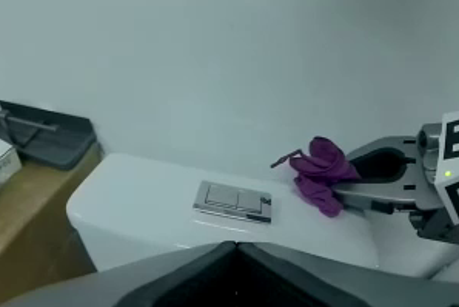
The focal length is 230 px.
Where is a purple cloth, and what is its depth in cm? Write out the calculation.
Location: (327, 167)
Edge pixels: (300, 194), (343, 151)
Size in pixels = √((343 − 300)² + (194 − 151)²) = 61 px
Physical size ≈ 7.3 cm
Depth = focal length × physical size ÷ size in pixels = 230 × 7.3 ÷ 61 = 27.5 cm
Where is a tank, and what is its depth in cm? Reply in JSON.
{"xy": [134, 210], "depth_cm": 24.3}
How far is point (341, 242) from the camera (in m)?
0.242
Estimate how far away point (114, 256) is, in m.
0.253
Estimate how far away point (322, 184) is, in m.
0.273
